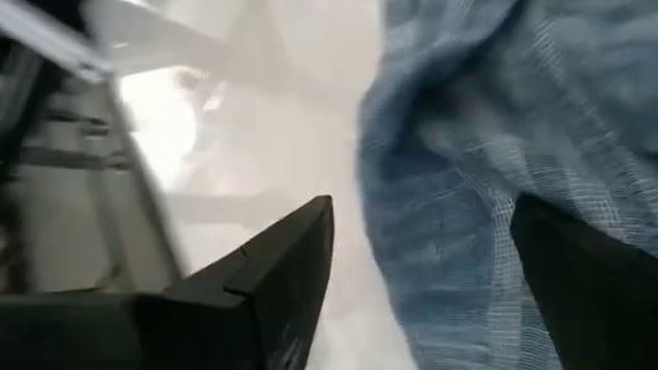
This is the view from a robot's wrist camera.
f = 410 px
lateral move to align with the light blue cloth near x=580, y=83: Right by 3.5 cm
